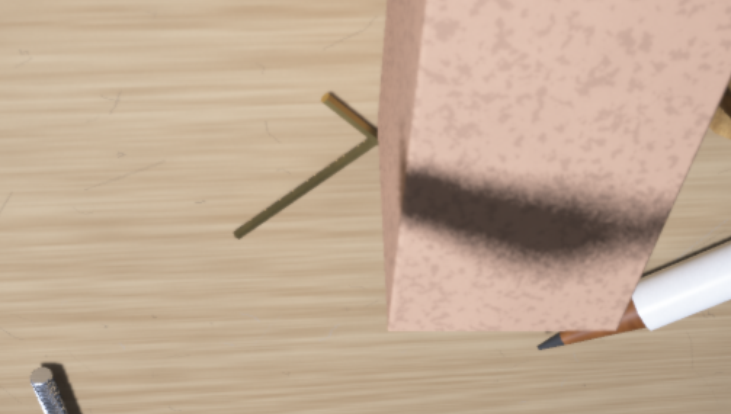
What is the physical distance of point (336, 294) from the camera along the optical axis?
12.13 inches

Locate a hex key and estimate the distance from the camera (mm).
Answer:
(324, 172), 259 mm

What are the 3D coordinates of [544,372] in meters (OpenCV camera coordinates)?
(0.074, 0.069, 0.352)

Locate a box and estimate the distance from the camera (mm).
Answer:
(547, 76), 143 mm

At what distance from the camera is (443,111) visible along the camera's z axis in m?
0.149

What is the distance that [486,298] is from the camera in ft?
0.621

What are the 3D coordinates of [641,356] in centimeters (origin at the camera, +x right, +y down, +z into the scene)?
(11.4, 6.2, 34.5)

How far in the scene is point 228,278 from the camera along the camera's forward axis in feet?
0.983

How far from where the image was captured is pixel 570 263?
0.593ft

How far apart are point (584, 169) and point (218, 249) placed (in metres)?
0.158

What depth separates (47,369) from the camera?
1.085ft

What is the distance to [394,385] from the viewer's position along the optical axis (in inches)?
13.98

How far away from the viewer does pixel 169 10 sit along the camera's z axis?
8.64 inches
